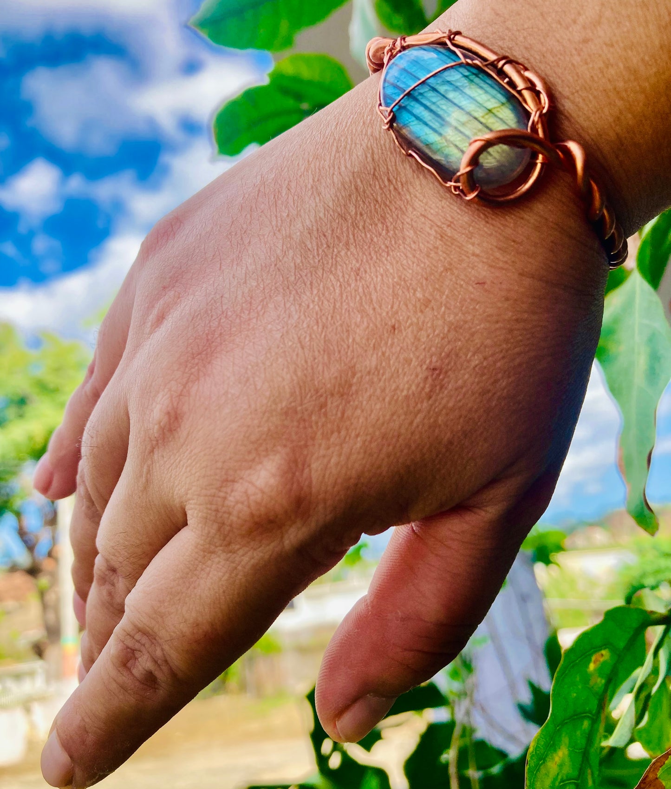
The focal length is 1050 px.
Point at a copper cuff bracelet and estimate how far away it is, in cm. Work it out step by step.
Pixel: (479, 123)
Endpoints: (370, 42), (626, 241)
Span in pixels = sqrt((626 - 370)^2 + (241 - 42)^2) = 324 px
True span ≈ 6.8 cm
Depth = focal length * true span / span in pixels = 1050 * 6.8 / 324 = 22.0 cm
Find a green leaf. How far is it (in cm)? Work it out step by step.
Pixel: (279, 101)
Endpoints: (214, 140), (341, 65)
Span in pixels = sqrt((341 - 214)^2 + (140 - 65)^2) = 147 px
True span ≈ 5.2 cm
Depth = focal length * true span / span in pixels = 1050 * 5.2 / 147 = 37.1 cm
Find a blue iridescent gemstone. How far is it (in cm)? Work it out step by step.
Pixel: (453, 112)
Endpoints: (390, 62), (523, 169)
Span in pixels = sqrt((523 - 390)^2 + (169 - 62)^2) = 171 px
True span ≈ 3.6 cm
Depth = focal length * true span / span in pixels = 1050 * 3.6 / 171 = 22.1 cm
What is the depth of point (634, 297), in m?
0.304
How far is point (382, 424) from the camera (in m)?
0.222
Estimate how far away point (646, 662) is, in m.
0.294
